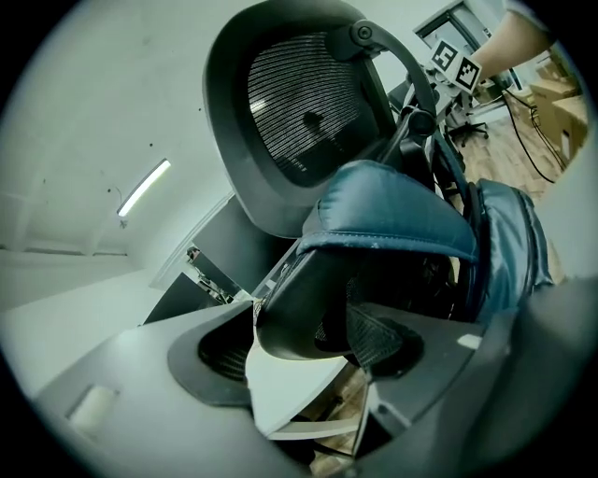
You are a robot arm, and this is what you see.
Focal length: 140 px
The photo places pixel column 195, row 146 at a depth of 2.10 m.
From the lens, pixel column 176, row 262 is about 2.48 m away.
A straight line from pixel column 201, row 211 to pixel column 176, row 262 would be 1.28 m long.
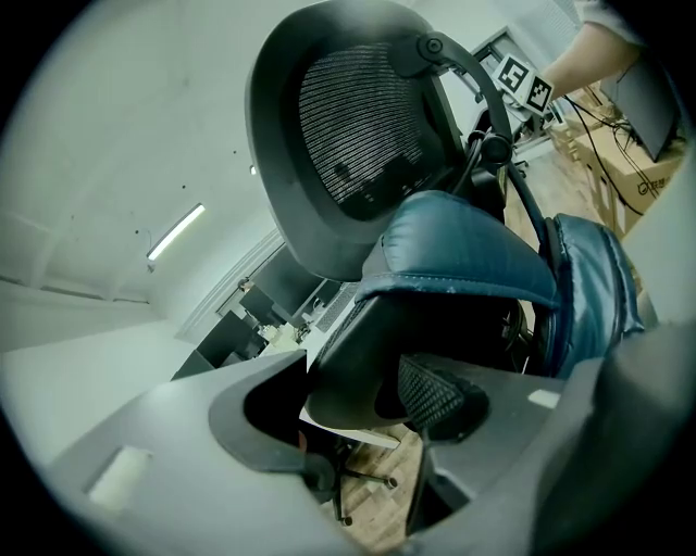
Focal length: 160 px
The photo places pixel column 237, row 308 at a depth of 3.01 m.
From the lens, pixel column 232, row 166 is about 2.23 m away.
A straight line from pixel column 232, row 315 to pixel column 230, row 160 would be 2.79 m long.
